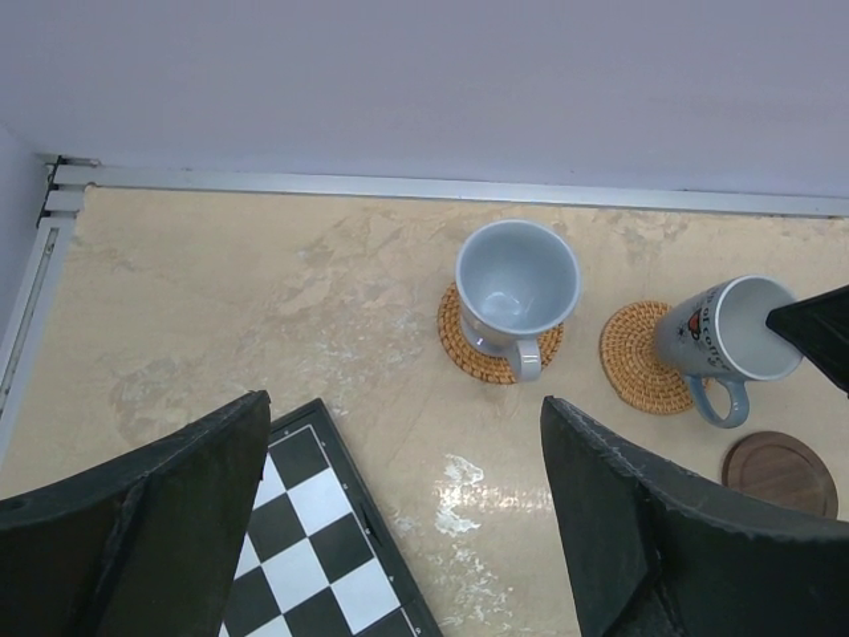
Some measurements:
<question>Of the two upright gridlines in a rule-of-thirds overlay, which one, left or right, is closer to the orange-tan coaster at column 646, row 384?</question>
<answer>right</answer>
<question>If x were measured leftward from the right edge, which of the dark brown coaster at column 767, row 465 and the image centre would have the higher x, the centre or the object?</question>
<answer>the centre</answer>
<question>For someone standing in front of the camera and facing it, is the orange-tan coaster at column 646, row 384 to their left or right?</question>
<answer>left</answer>
